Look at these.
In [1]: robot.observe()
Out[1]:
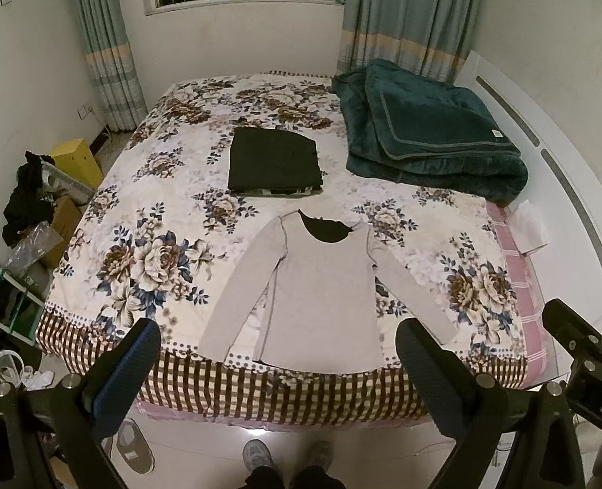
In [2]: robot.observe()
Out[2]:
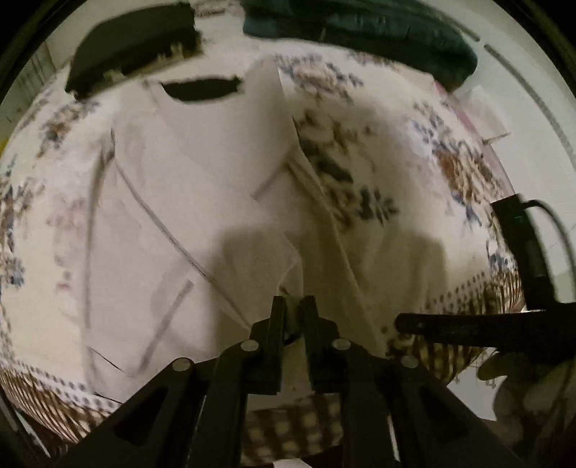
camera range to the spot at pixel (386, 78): 394 mm
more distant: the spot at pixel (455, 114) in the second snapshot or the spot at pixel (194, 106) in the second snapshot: the spot at pixel (455, 114) in the second snapshot
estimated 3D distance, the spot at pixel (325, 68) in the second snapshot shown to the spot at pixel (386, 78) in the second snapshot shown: 184 mm
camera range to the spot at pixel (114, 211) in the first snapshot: 867 mm
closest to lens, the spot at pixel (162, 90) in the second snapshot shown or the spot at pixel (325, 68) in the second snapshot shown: the spot at pixel (162, 90) in the second snapshot shown
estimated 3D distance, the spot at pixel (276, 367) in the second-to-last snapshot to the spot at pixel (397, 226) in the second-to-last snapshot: 572 mm
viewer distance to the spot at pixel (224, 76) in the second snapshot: 283 mm
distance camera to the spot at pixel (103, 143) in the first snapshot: 1765 mm
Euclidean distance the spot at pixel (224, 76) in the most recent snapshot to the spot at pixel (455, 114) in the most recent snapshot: 673 mm
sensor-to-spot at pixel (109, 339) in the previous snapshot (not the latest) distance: 637 mm
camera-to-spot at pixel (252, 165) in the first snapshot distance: 865 mm
